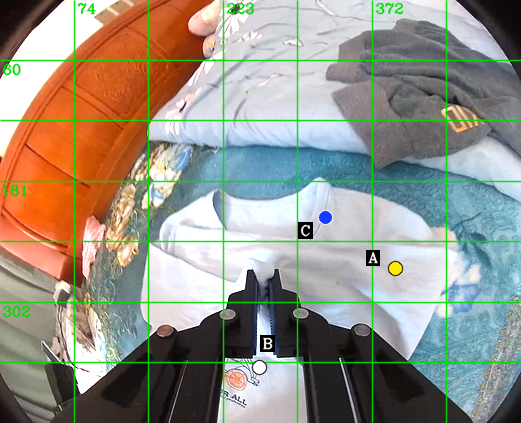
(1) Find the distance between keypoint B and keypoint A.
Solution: About 5.7 inches.
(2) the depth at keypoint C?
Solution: It's about 6.7 inches away.
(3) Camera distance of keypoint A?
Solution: That's 4.8 inches.
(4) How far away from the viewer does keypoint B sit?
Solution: Roughly 6.0 inches from the viewpoint.
